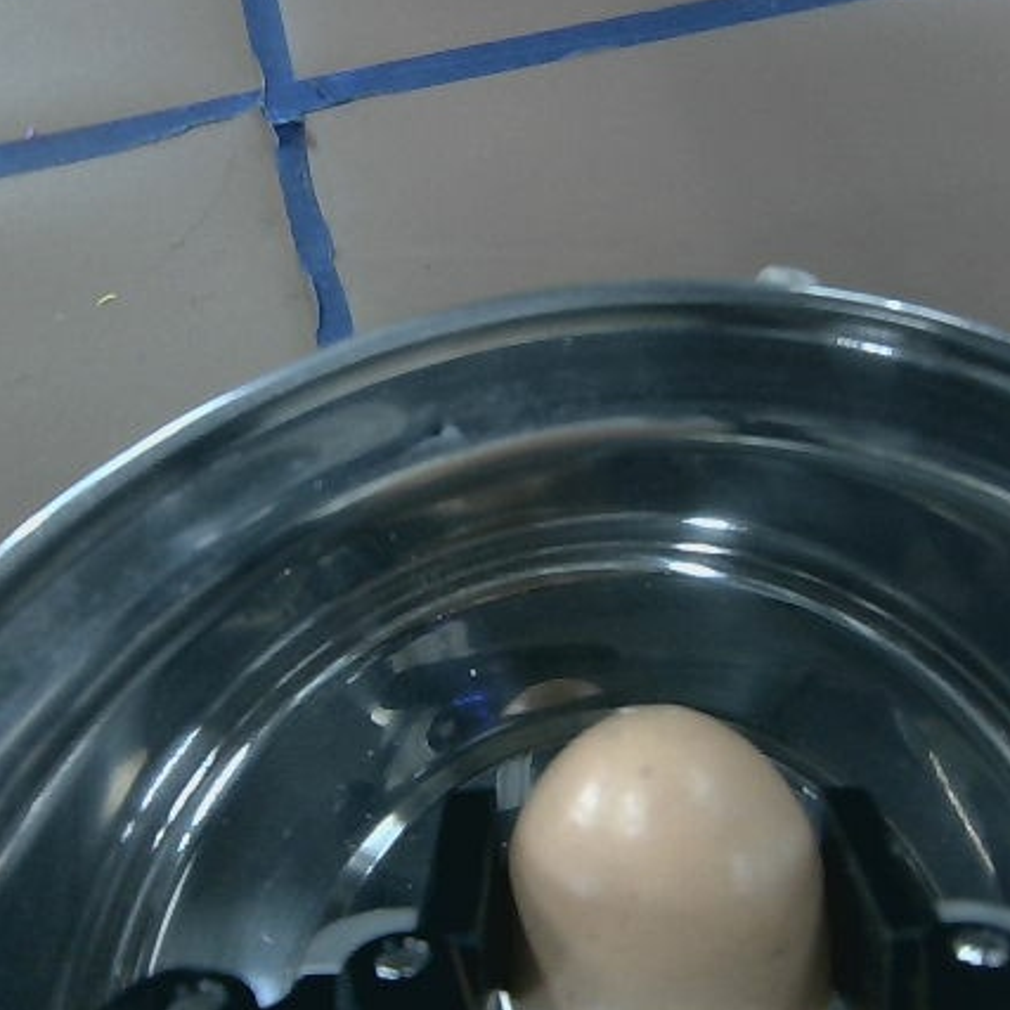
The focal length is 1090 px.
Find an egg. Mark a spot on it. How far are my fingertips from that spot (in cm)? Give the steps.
Where the fingertips would meet: pixel (654, 857), depth ≈ 16.0 cm
Egg: pixel (665, 852), depth ≈ 13.3 cm
Forward = object depth − fingertip depth = 13.3 − 16.0 = -2.7 cm
Right of the fingertips ≈ -0.1 cm
Down from the fingertips ≈ -1.1 cm
Total distance = √(forward² + right² + down²) = √((-2.7)² + (-0.1)² + (-1.1)²) = 2.9 cm
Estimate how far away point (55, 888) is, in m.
0.166
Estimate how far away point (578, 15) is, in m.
0.309
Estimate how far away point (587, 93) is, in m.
0.303
